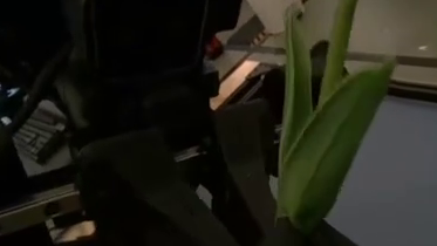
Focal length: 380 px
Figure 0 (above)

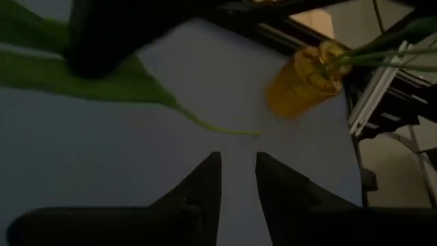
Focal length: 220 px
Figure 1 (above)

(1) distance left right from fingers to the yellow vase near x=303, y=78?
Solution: right 0.086 metres
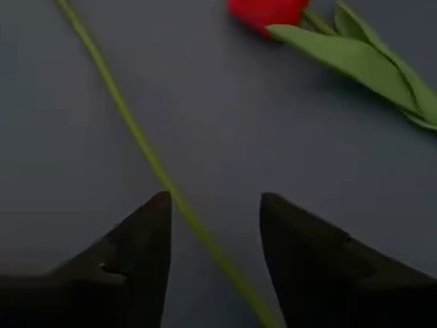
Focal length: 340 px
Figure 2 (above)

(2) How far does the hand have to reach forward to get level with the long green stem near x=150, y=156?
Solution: about 0.043 metres
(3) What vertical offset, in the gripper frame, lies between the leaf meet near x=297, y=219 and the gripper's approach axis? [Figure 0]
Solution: up 0.009 metres
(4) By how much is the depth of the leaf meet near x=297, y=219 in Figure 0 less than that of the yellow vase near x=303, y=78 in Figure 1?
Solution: 0.156 metres
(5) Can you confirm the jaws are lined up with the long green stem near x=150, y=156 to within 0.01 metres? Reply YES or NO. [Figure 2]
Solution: NO
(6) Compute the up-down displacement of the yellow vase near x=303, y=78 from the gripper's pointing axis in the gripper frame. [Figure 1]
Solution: up 0.019 metres
